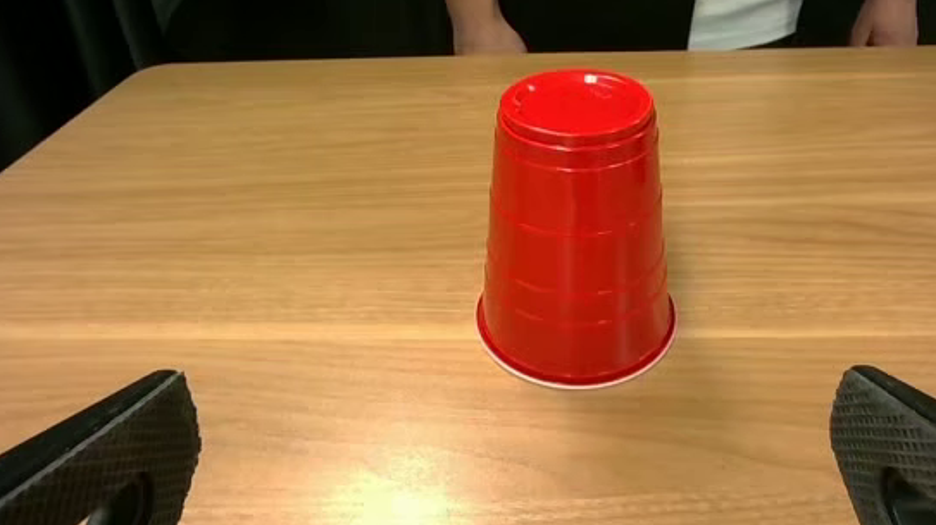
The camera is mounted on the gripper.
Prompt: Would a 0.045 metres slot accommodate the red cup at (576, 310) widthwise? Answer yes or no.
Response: no

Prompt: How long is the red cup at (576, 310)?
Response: 0.135 metres

